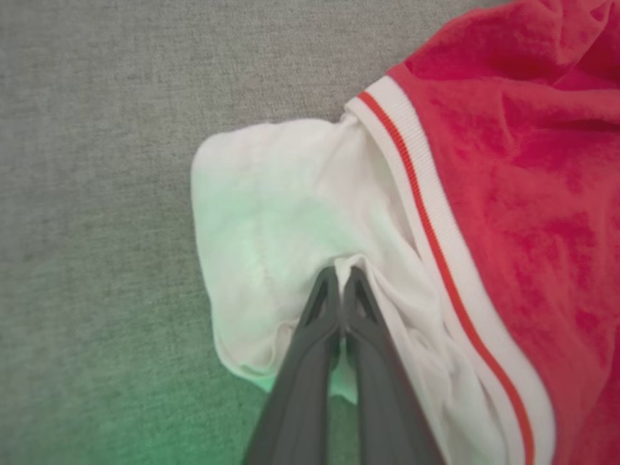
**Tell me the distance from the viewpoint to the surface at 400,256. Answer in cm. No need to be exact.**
10 centimetres

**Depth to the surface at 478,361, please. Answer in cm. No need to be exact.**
9 centimetres

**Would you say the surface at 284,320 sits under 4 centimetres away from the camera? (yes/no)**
no

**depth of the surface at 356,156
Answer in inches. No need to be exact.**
4 inches

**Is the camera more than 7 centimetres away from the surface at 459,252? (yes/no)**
yes

